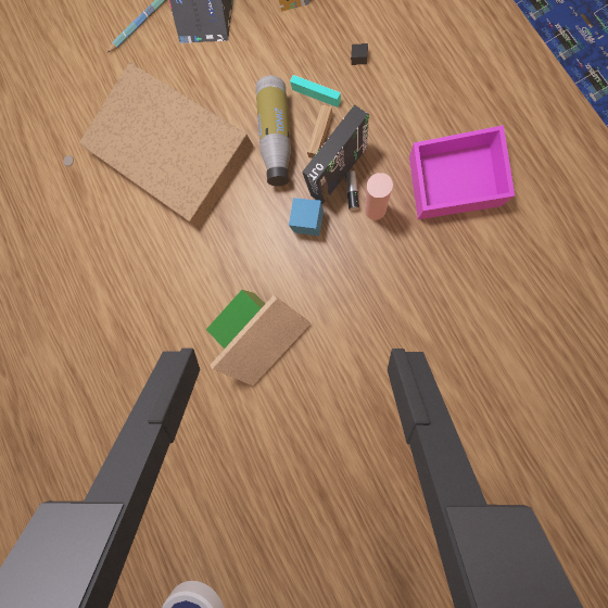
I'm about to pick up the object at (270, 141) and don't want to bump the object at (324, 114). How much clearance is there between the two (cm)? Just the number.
2

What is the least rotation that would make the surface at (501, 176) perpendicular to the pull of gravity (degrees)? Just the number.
89

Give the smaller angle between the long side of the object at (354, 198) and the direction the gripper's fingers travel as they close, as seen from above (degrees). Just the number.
85

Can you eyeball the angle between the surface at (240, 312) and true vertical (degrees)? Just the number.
90

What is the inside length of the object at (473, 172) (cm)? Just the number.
9

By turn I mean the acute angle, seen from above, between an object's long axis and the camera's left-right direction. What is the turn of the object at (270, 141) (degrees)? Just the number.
85

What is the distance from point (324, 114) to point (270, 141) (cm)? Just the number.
9

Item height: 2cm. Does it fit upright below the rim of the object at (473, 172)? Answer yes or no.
yes

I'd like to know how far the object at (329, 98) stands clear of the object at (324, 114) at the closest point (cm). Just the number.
1

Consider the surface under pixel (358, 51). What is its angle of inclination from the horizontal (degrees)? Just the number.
2

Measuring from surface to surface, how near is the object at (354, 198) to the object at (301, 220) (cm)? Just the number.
3

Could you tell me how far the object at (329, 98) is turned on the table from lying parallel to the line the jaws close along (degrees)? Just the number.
27

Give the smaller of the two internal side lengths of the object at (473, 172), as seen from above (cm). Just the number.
8

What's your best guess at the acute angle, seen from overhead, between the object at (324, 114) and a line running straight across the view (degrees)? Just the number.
72

